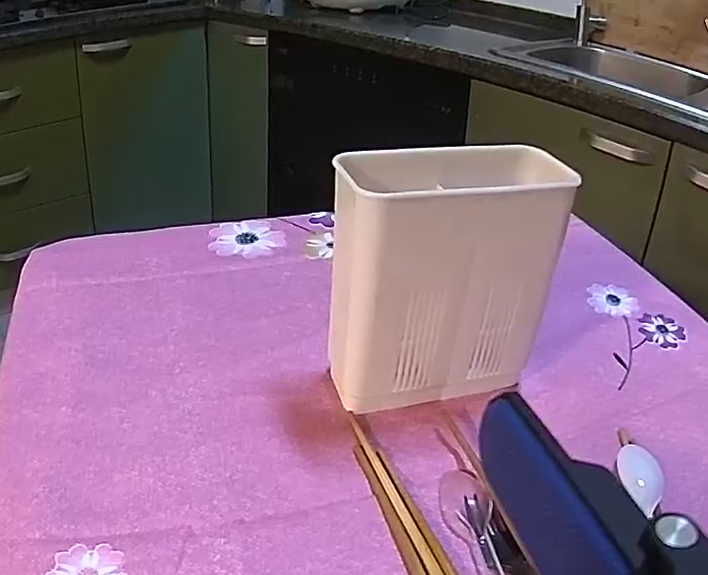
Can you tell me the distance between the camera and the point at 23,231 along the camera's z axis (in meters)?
1.49

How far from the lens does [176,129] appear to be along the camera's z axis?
1700 mm

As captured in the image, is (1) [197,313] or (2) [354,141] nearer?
(1) [197,313]

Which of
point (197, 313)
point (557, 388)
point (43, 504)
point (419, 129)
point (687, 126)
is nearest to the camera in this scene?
point (43, 504)

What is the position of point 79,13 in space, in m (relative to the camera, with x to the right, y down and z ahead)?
(-0.701, -0.721, 1.406)

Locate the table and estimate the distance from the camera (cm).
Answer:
(185, 373), 41.8 cm

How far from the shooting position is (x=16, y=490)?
12.13 inches

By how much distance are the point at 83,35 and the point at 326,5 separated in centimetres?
62.8

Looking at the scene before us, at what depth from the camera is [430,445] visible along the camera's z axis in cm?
38.3

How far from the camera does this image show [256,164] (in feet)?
5.50

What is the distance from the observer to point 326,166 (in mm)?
1469

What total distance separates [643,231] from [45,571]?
3.157 ft

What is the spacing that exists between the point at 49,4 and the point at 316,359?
1616 mm

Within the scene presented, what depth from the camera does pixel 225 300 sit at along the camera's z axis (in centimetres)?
50.0

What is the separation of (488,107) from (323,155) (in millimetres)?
500

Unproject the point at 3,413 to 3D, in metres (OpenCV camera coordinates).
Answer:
(-0.225, 0.089, 0.358)

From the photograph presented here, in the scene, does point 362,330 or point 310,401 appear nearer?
point 362,330

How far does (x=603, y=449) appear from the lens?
0.39m
